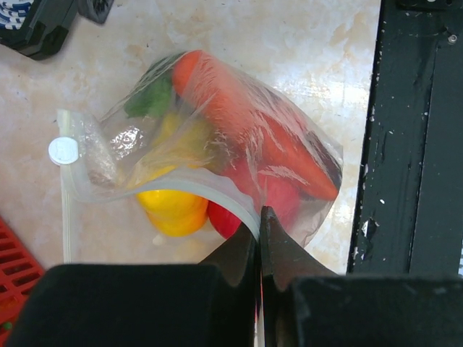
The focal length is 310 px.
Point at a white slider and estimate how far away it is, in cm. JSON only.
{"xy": [63, 150], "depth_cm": 17.3}
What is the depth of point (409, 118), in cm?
34.8
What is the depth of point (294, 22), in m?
0.358
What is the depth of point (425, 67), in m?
0.348
